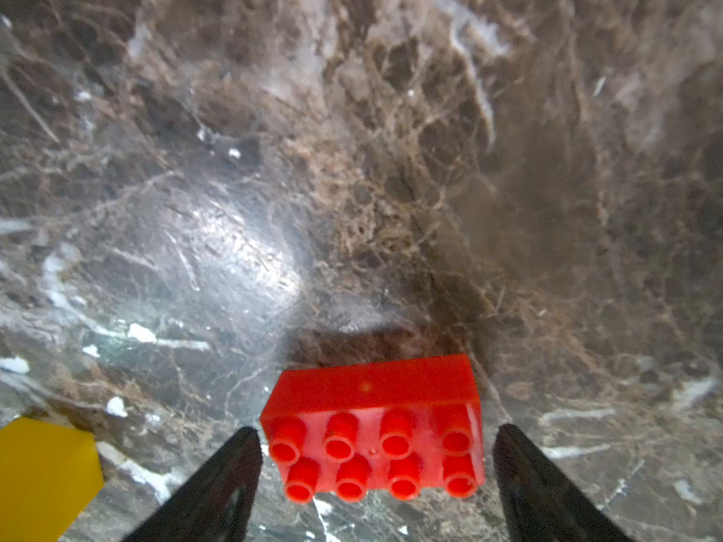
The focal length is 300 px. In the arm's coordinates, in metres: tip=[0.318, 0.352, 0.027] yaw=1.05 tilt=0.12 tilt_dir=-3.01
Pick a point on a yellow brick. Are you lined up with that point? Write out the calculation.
Yellow brick: at (21, 486)
Going straight down, the gripper lands at: (379, 442)
Gap right in the image ≈ -0.126 m
Gap up in the image ≈ -0.025 m
Image right, in the arm's axes = (cos(yaw), sin(yaw)) = (cos(1.05), sin(1.05)) = (0.498, 0.867)
Image up, in the arm's axes = (-sin(yaw), cos(yaw)) = (-0.867, 0.498)
Move = gap right × image right + gap up × image up = -0.126 × (0.498, 0.867) + (-0.025) × (-0.867, 0.498) = (-0.041, -0.122) m
Goal = tip + move = (0.318, 0.352) + (-0.041, -0.122) = (0.277, 0.230) m
Distance to move = √((-0.041)² + (-0.122)²) = 0.129 m
Lined up (within 0.02 m)? 0.129 ≥ 0.02, so no
